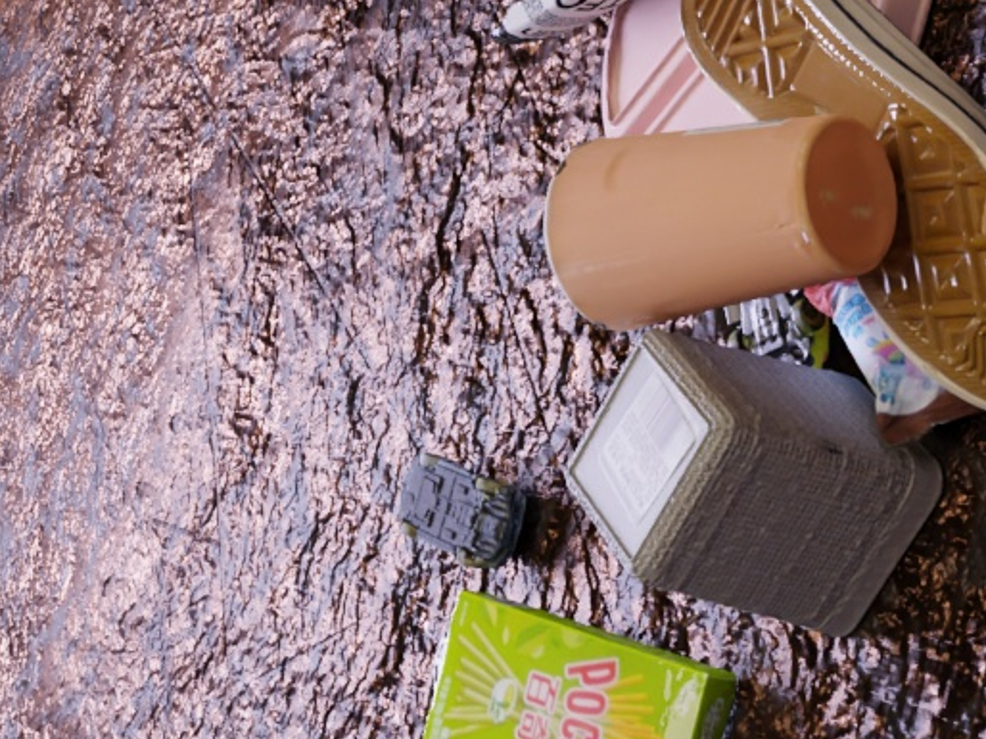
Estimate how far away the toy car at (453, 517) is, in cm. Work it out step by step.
Edge pixels: (397, 493), (519, 537)
True span ≈ 7.0 cm
Span in the image = √((519 − 397)² + (537 − 493)²) = 130 px
Focal length ≈ 1760 px
Distance = focal length × true span ÷ span in the image = 1760 × 7.0 ÷ 130 = 94.8 cm
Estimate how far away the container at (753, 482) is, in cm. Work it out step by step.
Edge pixels: (584, 435), (922, 528)
True span ≈ 14.2 cm
Span in the image = √((922 − 584)² + (528 − 435)²) = 351 px
Distance = focal length × true span ÷ span in the image = 1760 × 14.2 ÷ 351 = 71.2 cm
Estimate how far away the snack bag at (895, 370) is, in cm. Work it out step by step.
Edge pixels: (805, 287), (936, 426)
True span ≈ 7.9 cm
Span in the image = √((936 − 805)² + (426 − 287)²) = 191 px
Distance = focal length × true span ÷ span in the image = 1760 × 7.9 ÷ 191 = 72.8 cm
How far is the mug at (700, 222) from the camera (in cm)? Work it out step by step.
Edge pixels: (546, 251), (893, 168)
True span ≈ 13.6 cm
Span in the image = √((893 − 546)² + (251 − 168)²) = 357 px
Distance = focal length × true span ÷ span in the image = 1760 × 13.6 ÷ 357 = 67.0 cm
